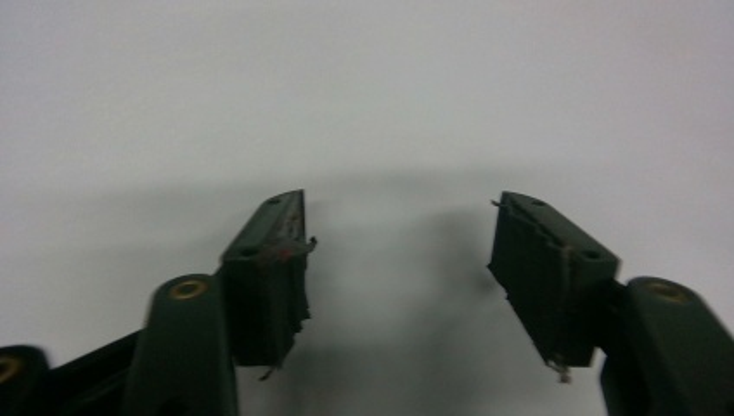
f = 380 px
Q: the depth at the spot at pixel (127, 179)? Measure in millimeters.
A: 135 mm
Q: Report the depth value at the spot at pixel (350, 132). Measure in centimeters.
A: 15 cm
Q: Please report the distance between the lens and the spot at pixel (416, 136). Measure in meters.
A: 0.15 m
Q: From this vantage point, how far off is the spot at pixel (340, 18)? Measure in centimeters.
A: 17 cm
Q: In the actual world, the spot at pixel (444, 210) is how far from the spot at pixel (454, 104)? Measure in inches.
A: 2 in
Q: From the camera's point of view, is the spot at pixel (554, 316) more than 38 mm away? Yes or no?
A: yes
